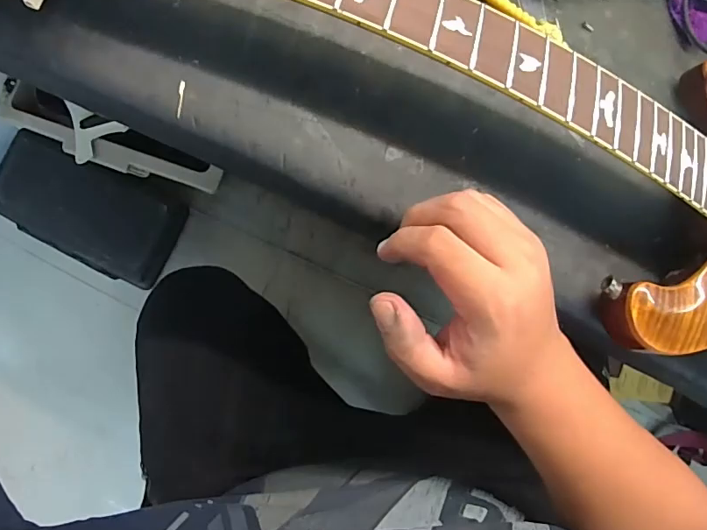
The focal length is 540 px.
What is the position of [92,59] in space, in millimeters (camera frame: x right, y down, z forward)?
(-160, -128, 289)

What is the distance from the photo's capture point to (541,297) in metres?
0.293

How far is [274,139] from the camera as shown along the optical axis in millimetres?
318

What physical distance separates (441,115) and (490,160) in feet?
0.148

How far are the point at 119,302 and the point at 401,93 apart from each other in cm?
83.7

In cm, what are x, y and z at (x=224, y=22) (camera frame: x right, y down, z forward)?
(-7.8, -15.5, 31.1)

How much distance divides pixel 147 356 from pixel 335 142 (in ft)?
1.148

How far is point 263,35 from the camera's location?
0.318 meters

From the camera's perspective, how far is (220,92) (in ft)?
1.012

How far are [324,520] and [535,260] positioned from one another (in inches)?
8.35

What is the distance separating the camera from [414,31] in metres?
0.270

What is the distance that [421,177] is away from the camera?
1.111 feet

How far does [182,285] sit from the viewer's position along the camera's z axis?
1.911 ft

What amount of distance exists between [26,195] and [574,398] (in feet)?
2.835

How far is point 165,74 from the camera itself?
30.0cm

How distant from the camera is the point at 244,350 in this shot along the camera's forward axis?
21.48 inches

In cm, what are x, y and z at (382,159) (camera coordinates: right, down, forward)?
(1.9, -6.5, 33.3)
